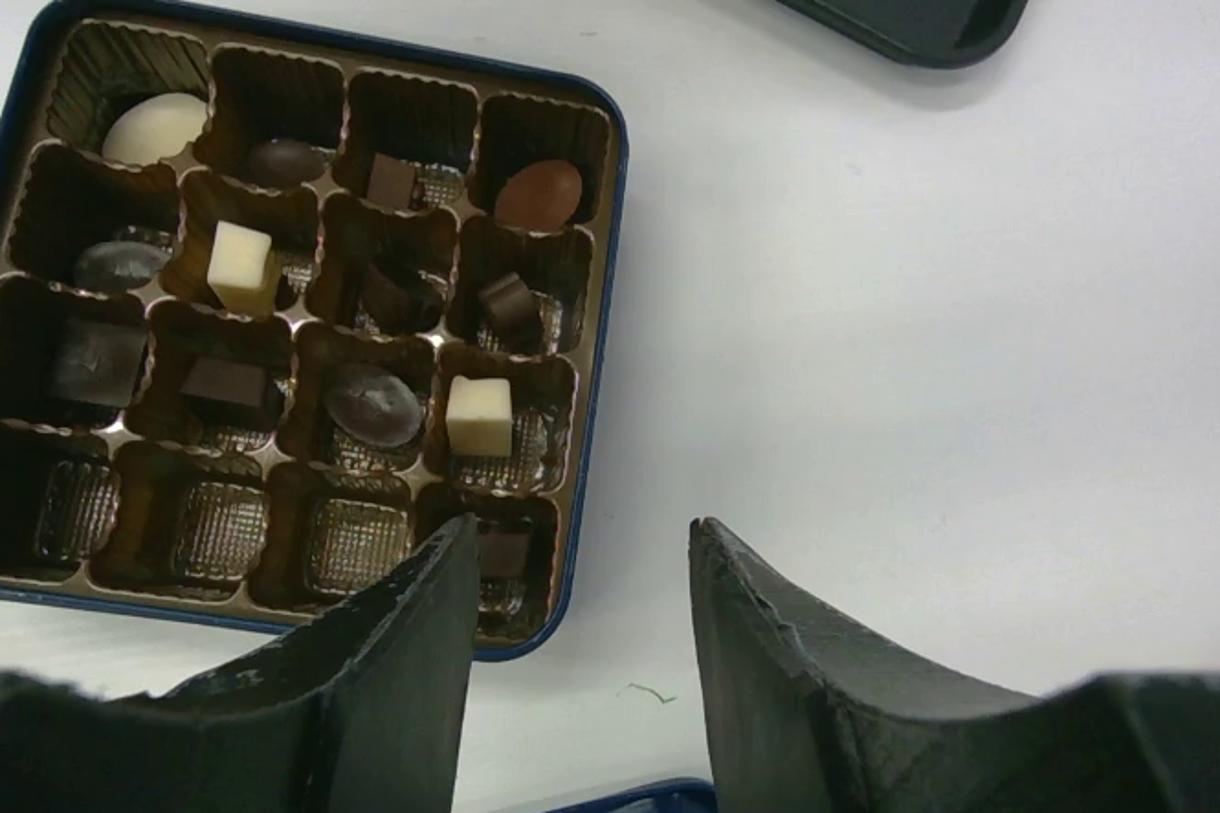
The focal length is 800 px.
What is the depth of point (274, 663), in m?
0.081
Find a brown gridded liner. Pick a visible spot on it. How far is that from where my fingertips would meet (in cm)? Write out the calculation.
Where the fingertips would meet: at (582, 532), depth: about 15.0 cm
Brown gridded liner: at (138, 505), depth: about 23.9 cm
Ahead = object depth - fingertip depth = 23.9 - 15.0 = 8.9 cm
Right of the fingertips: about -13.6 cm
Down from the fingertips: about 0.2 cm
Distance = sqrt(ahead^2 + right^2 + down^2) = sqrt(8.9^2 + (-13.6)^2 + 0.2^2) = 16.3 cm
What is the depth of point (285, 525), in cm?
24.7
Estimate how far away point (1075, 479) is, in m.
0.310
